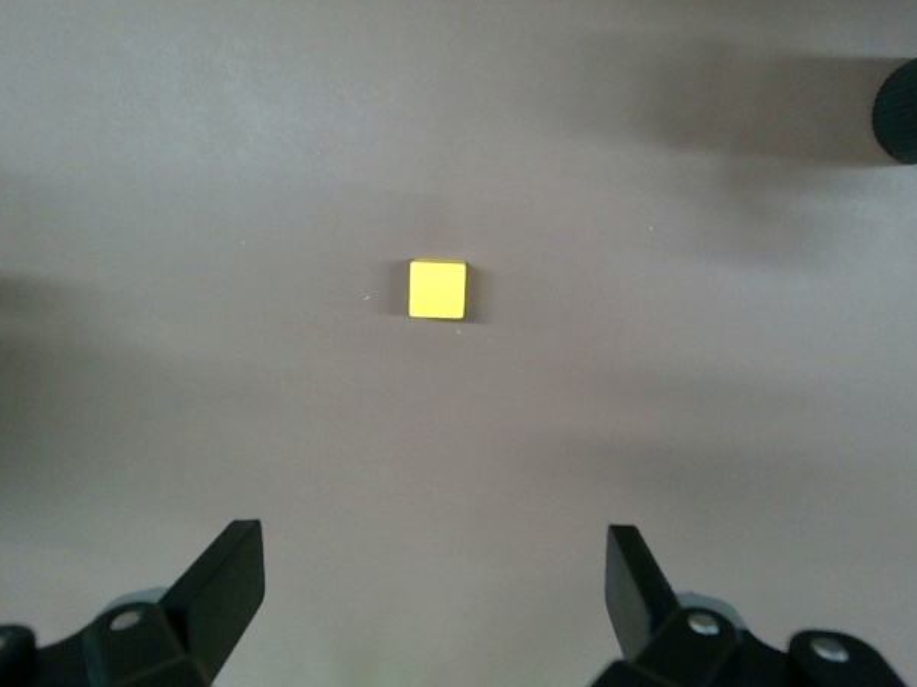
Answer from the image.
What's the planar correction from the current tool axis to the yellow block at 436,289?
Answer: Go 0.9 in left and 2.0 in up.
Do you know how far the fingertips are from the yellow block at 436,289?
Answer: Estimated at 14.8 in.
